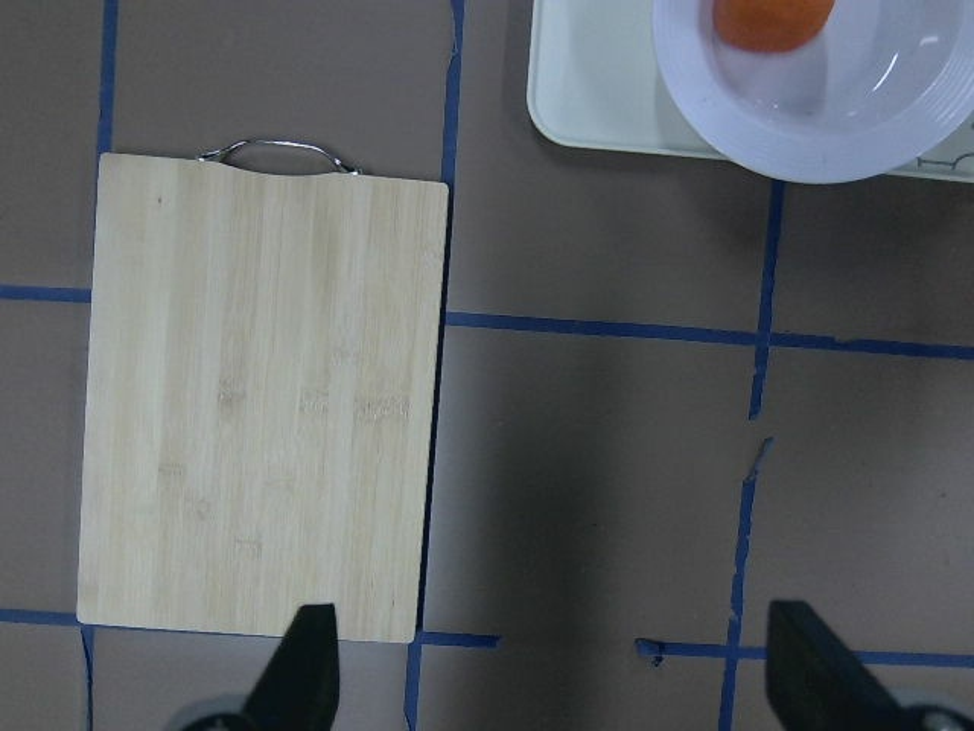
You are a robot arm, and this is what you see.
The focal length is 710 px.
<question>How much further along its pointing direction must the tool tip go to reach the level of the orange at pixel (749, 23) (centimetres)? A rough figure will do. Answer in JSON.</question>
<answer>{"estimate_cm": 32}</answer>
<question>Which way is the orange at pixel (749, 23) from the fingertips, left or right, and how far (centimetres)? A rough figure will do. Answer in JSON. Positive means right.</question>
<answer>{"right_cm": 15}</answer>
